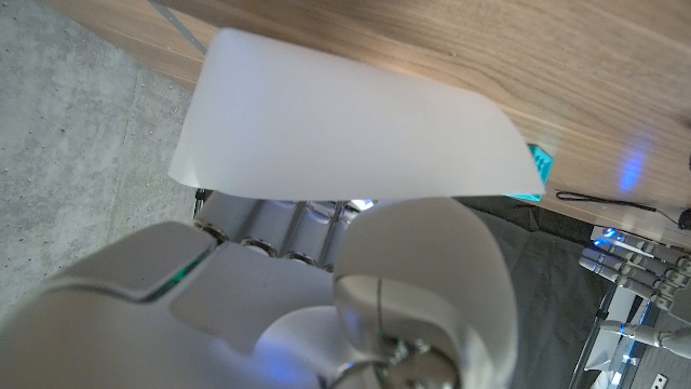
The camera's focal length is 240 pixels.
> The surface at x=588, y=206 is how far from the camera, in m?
Estimated at 0.533 m.
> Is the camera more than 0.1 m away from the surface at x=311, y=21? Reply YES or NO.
YES
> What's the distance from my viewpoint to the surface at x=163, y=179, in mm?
I'd estimate 664 mm.
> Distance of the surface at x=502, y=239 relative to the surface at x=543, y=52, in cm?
Approximately 89.6 cm.
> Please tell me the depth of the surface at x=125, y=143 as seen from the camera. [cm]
I'd estimate 50.9 cm.
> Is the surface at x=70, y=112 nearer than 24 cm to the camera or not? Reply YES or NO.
NO
